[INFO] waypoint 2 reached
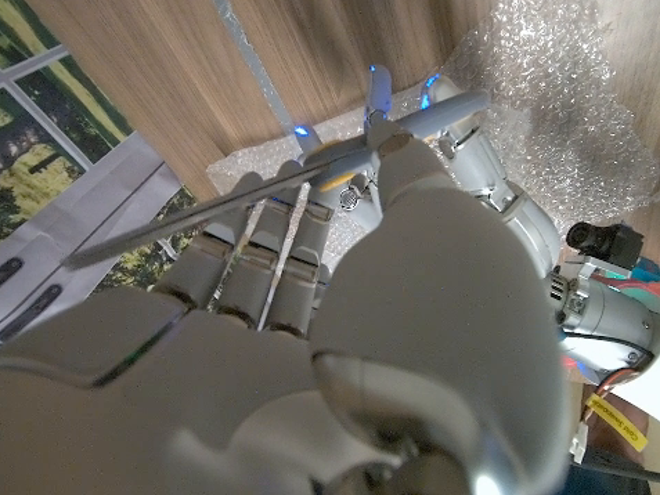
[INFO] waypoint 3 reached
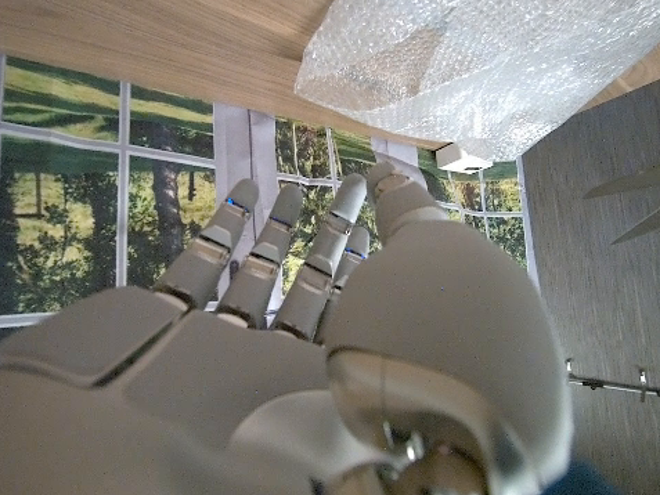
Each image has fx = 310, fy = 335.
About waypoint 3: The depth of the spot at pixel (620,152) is 1487 millimeters.
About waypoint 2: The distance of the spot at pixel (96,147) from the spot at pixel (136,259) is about 156 millimeters.
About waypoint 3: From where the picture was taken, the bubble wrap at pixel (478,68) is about 410 millimeters away.
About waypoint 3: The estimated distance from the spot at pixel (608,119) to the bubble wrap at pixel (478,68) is 1652 millimeters.
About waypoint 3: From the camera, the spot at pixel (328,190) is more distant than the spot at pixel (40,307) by 228 millimeters.
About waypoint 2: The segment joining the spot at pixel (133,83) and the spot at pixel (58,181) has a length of 154 millimeters.
